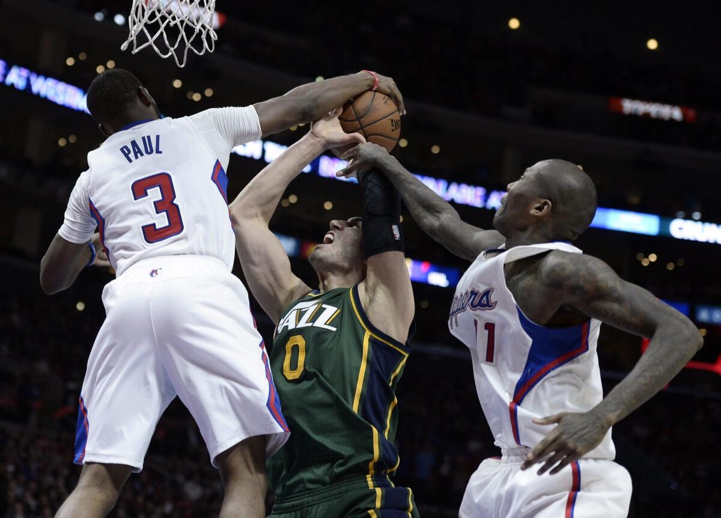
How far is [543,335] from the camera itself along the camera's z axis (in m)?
3.35

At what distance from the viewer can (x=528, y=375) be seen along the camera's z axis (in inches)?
134

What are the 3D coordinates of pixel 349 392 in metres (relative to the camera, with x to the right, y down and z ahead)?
(-0.05, 0.63, 4.15)

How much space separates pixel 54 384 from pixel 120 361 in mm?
13748

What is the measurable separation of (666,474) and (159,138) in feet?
61.8

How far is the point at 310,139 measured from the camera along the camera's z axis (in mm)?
4734

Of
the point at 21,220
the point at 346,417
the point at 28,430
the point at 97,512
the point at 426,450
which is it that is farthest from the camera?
the point at 21,220

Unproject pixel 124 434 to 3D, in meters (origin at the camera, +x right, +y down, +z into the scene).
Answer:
(-0.91, 0.67, 3.39)

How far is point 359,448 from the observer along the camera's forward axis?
4047 millimetres

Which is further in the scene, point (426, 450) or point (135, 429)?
point (426, 450)

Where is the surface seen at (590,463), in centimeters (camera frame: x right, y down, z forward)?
(85, 76, 329)

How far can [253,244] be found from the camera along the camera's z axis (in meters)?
4.93

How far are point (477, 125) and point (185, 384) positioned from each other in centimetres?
2230

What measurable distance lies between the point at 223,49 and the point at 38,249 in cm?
712

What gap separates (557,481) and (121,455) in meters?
1.64

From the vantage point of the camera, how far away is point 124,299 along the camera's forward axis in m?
3.47

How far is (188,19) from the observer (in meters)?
5.02

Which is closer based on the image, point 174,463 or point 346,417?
point 346,417

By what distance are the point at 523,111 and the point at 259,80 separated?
794 centimetres

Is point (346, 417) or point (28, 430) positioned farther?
point (28, 430)

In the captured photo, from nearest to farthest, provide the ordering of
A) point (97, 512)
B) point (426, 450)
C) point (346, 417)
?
point (97, 512)
point (346, 417)
point (426, 450)

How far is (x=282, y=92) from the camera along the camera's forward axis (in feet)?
77.8

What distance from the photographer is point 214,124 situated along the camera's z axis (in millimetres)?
3938
